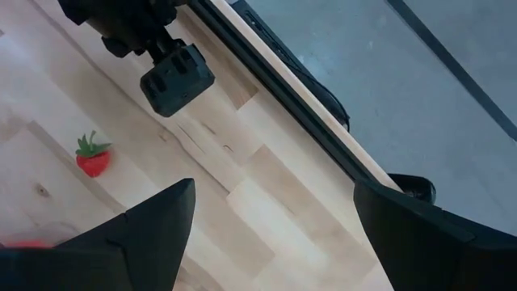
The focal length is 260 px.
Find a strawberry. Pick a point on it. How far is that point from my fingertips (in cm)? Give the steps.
Where the fingertips would meet: at (283, 190), depth ≈ 10.9 cm
Strawberry: at (92, 158), depth ≈ 28.4 cm
Ahead = object depth - fingertip depth = 28.4 - 10.9 = 17.5 cm
Right of the fingertips ≈ -19.0 cm
Down from the fingertips ≈ -0.4 cm
Distance = √(ahead² + right² + down²) = √(17.5² + (-19.0)² + (-0.4)²) = 25.8 cm
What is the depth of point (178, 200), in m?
0.09
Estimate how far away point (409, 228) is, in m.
0.08
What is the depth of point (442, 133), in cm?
137.5
